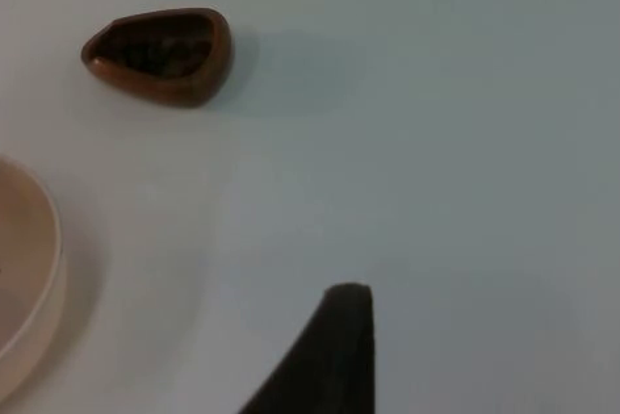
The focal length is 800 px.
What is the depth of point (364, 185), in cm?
47.2
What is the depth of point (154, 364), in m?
0.406
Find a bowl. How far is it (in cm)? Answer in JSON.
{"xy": [28, 270], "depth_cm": 43.1}
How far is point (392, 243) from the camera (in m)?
0.446
